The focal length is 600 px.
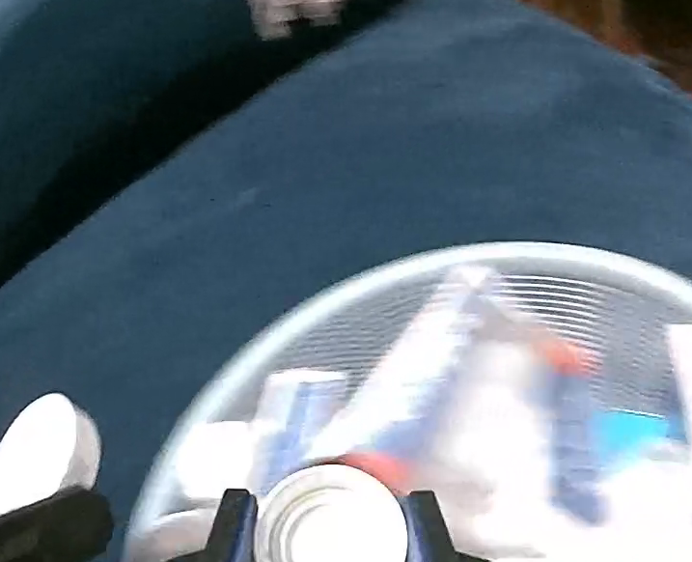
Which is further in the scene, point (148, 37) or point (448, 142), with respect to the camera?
point (148, 37)

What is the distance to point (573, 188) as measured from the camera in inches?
14.70

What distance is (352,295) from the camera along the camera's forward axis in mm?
251

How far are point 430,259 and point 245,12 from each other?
0.42 meters

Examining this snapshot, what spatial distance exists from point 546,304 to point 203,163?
39.8 cm

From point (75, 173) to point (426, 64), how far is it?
0.35m

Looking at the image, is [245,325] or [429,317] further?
[245,325]

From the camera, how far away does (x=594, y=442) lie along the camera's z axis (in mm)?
167

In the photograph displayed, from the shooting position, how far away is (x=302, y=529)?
11.1 cm

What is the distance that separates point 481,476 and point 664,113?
386mm

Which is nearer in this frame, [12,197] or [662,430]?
[662,430]

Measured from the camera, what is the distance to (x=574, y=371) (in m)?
0.20

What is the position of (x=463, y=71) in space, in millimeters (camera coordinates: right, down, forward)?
(111, -200, 532)

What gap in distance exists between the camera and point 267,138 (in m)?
0.54

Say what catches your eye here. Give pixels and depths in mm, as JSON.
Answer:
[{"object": "white ridged lid", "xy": [330, 550], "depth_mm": 108}]

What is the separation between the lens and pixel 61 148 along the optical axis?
503 mm

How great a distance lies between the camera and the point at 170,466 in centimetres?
21.6

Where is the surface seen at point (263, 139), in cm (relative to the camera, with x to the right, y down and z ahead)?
(-7.5, -13.3, 54.0)
